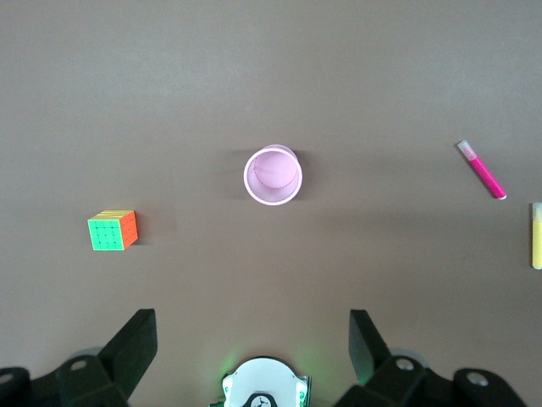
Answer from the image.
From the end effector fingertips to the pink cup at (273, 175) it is 44.8 cm.
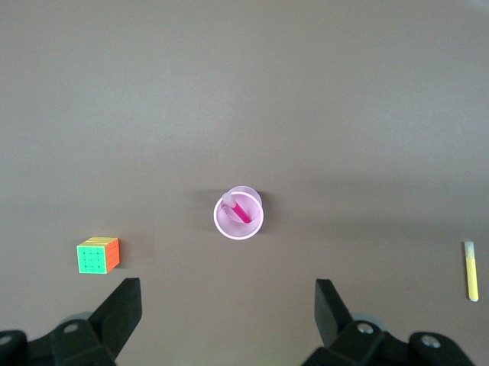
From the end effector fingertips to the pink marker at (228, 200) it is 39.7 cm.
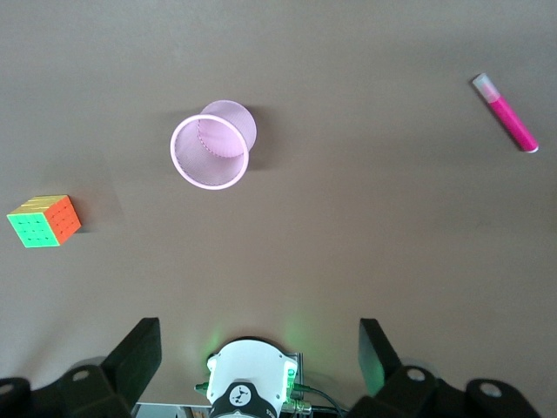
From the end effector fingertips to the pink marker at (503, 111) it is 43.0 cm.
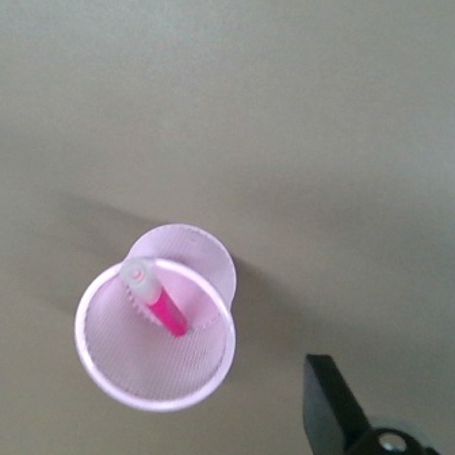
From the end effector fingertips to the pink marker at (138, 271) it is 11.3 cm.
